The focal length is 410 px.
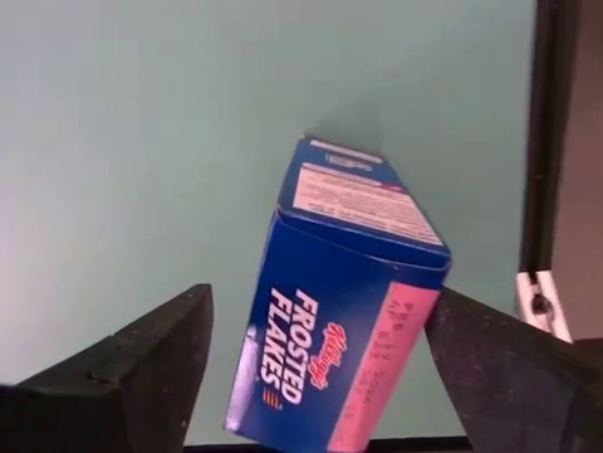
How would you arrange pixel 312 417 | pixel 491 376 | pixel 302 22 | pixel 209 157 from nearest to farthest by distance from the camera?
1. pixel 491 376
2. pixel 312 417
3. pixel 302 22
4. pixel 209 157

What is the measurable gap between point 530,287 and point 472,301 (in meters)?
0.164

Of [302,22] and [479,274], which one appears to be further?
[479,274]

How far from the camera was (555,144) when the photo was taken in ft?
0.672

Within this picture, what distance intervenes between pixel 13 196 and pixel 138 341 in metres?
0.205

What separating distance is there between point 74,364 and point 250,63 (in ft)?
0.546

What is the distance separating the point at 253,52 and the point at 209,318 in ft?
0.463

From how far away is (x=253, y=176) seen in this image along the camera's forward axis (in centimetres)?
21.4

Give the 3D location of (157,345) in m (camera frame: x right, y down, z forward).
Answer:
(-0.025, 0.021, 0.070)

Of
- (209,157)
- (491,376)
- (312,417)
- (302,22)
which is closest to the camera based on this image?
(491,376)

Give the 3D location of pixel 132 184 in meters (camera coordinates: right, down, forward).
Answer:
(-0.092, -0.023, 0.217)

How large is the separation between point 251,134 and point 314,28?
2.25 inches

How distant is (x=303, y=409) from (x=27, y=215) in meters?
0.206

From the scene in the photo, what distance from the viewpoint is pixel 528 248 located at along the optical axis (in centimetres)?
22.5

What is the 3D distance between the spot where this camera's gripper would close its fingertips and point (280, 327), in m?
0.017

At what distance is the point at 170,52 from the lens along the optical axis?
19.4 cm

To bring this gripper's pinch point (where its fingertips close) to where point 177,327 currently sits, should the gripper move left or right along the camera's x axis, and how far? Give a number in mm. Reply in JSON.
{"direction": "left", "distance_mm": 29}

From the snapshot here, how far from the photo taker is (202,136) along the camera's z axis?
207 mm

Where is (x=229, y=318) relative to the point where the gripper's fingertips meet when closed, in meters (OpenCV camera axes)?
(-0.049, 0.036, 0.135)

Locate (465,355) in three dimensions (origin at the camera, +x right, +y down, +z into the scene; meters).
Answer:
(0.034, 0.027, 0.086)

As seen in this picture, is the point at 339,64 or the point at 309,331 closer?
the point at 309,331

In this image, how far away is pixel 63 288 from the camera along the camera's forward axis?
0.241 metres

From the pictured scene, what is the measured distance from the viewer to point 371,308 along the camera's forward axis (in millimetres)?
92

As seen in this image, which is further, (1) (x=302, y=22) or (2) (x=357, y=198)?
(1) (x=302, y=22)

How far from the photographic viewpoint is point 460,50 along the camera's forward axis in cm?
19.2

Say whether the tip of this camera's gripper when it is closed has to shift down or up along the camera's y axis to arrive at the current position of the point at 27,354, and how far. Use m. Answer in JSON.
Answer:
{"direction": "down", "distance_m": 0.065}

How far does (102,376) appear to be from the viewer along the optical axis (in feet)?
0.191
